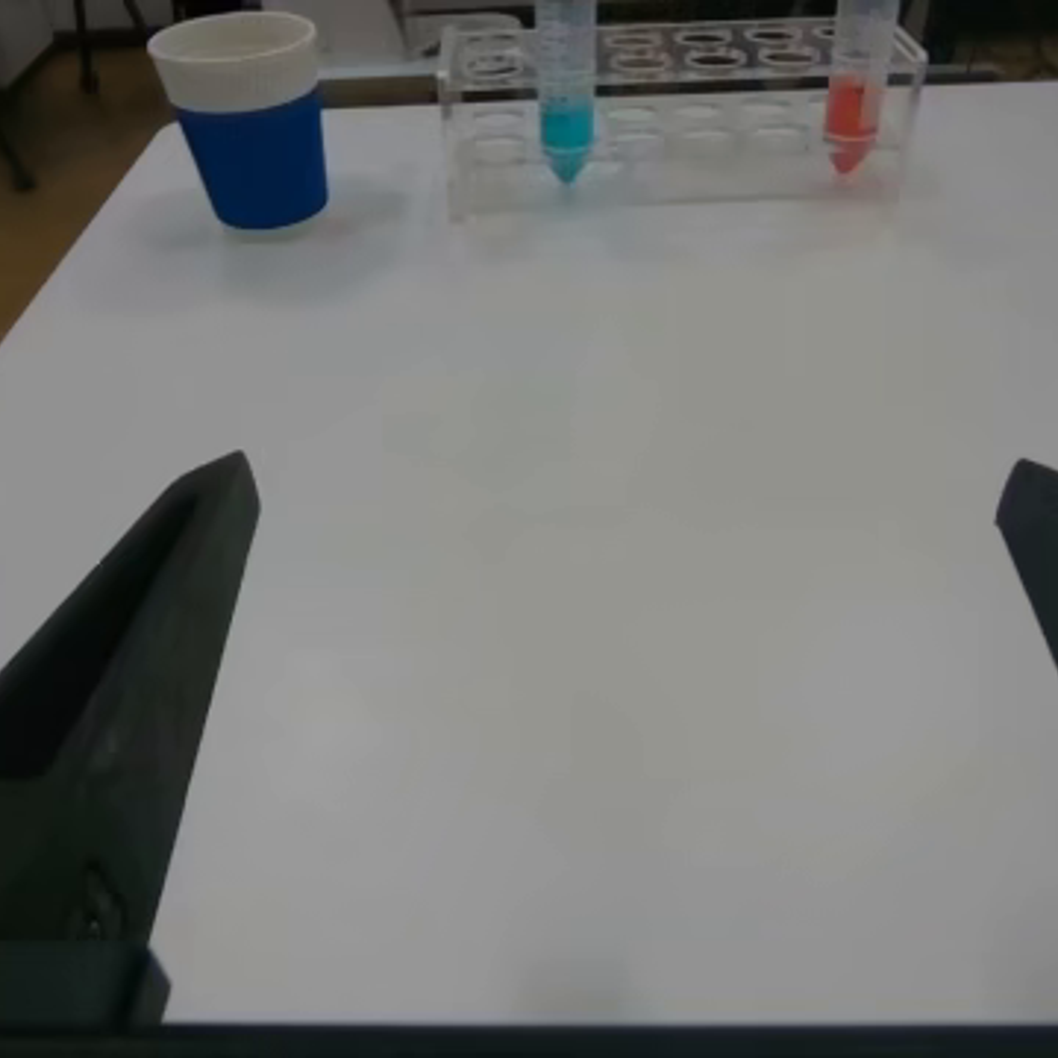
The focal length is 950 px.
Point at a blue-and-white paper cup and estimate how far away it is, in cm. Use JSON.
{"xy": [260, 98], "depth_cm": 43.3}
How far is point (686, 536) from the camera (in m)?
0.323
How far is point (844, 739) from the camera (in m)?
0.263
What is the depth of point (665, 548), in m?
0.319
